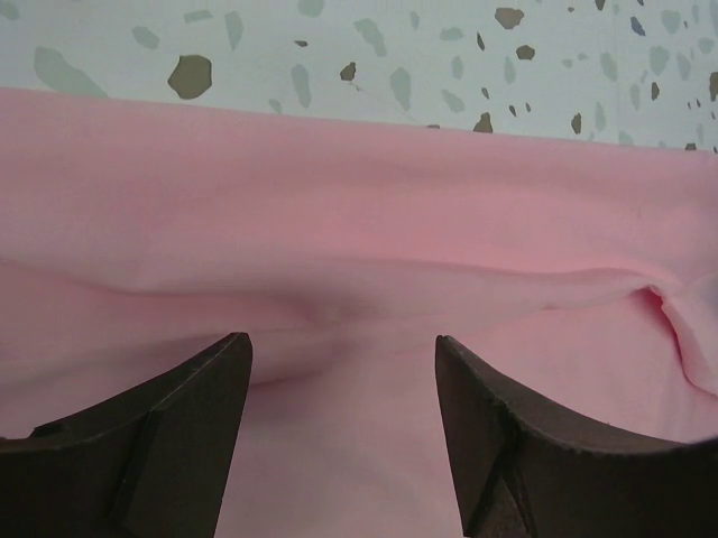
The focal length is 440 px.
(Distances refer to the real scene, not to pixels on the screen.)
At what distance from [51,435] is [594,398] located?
0.859 feet

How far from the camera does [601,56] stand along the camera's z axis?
0.27 m

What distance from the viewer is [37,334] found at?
0.14 meters

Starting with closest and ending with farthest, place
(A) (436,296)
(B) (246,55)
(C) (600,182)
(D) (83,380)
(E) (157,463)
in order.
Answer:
(E) (157,463), (D) (83,380), (B) (246,55), (A) (436,296), (C) (600,182)

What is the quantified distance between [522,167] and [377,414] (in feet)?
0.49

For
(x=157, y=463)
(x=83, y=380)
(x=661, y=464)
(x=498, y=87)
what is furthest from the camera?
(x=498, y=87)

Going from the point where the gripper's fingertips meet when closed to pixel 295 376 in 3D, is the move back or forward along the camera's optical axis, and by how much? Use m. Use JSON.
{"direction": "forward", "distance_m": 0.022}

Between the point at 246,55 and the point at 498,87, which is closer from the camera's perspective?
the point at 246,55

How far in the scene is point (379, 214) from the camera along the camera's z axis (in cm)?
19.8

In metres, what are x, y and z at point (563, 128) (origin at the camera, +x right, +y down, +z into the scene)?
(0.114, -0.084, 0.252)

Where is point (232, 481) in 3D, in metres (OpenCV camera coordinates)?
(-0.052, 0.082, 0.170)

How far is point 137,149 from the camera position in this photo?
15.8 centimetres

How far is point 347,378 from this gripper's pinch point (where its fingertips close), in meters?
0.05

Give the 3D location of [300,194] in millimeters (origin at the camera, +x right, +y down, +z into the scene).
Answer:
(-28, -33, 183)

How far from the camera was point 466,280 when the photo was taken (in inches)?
8.55

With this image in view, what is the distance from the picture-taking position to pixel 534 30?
9.56 inches

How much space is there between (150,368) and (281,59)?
0.13 metres

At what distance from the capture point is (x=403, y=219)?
202 millimetres

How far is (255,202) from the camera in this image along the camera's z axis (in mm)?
174

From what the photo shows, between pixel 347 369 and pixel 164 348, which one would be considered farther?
pixel 347 369

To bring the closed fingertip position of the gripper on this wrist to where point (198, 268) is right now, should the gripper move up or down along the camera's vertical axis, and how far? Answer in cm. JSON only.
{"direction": "up", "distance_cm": 2.6}

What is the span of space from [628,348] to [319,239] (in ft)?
0.68

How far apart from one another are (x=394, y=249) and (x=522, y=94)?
4.70 inches

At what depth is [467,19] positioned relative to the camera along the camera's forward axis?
0.22 m

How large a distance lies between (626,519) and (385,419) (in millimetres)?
155

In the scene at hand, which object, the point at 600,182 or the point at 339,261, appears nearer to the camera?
the point at 339,261

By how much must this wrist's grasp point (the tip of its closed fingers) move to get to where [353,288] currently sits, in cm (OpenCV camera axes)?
(0.3, -1.8, 4.0)
